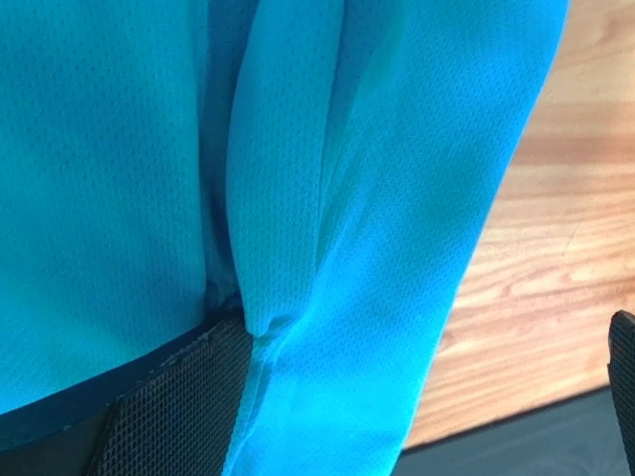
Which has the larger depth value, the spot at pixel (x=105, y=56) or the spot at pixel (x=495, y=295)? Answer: spot at pixel (x=495, y=295)
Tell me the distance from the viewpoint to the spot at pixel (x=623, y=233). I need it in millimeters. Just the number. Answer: 195
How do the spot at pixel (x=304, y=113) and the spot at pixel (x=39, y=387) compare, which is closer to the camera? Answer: spot at pixel (x=304, y=113)
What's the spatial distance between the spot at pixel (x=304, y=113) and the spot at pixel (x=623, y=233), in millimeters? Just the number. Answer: 131
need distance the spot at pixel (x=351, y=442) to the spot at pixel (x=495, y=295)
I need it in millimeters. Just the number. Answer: 63
